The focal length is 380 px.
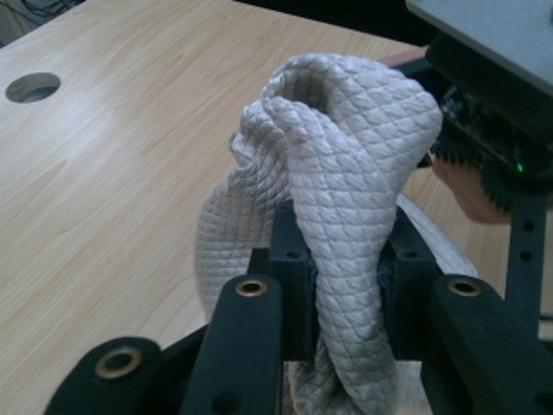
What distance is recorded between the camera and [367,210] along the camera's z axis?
0.270 feet

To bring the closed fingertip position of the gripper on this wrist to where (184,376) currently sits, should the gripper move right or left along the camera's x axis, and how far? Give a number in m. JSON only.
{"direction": "left", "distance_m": 0.032}

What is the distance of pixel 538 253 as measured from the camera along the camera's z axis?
0.11m

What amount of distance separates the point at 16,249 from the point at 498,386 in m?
0.31

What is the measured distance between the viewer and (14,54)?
41.9cm

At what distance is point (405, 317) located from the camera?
0.08 metres

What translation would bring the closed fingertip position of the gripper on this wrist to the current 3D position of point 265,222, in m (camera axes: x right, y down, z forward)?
(-0.019, -0.003, 0.008)

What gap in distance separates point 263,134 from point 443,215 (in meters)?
0.23

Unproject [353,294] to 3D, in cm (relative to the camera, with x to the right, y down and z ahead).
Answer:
(1.7, 1.9, 8.1)

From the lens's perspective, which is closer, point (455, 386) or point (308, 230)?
point (455, 386)

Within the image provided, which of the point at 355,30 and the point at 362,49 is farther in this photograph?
the point at 355,30

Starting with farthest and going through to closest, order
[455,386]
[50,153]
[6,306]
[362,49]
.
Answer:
[362,49], [50,153], [6,306], [455,386]

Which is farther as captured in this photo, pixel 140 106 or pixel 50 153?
pixel 140 106

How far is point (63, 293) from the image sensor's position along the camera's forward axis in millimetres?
253

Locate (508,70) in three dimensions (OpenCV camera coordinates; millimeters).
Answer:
(59, -35, 92)

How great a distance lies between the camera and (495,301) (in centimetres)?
6.4

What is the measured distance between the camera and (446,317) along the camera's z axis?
0.06 metres

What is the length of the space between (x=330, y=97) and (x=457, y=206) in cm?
23.8

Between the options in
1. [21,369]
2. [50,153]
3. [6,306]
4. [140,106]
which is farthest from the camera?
[140,106]

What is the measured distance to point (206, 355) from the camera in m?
0.06

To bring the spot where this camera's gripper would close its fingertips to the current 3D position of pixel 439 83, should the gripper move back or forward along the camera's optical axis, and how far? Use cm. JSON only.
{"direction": "forward", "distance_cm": 3.0}

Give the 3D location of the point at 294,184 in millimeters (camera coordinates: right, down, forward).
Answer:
(4, -6, 89)

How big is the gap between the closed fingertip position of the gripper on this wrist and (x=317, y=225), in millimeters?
30

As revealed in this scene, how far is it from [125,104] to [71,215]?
0.13 metres

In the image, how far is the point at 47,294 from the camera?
25.3 centimetres

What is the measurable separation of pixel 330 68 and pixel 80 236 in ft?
0.82
